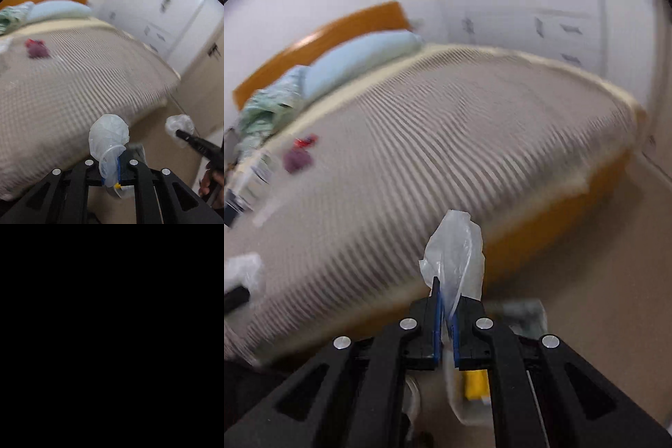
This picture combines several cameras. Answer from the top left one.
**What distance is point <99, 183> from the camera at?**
0.063 m

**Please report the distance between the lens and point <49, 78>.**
0.240 m

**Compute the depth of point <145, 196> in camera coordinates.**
0.043 m

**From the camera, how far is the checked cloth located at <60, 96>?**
0.221 m

